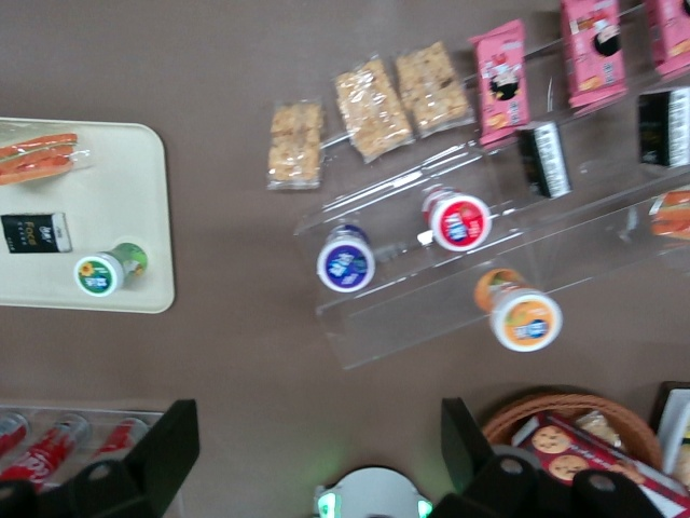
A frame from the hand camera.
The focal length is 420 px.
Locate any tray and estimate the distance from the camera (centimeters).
column 109, row 194, 57 cm
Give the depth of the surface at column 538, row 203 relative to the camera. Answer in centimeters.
56 cm.
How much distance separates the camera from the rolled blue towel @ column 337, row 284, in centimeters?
Can't see any rolled blue towel.
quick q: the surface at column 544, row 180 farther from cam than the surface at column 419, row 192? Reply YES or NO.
NO.
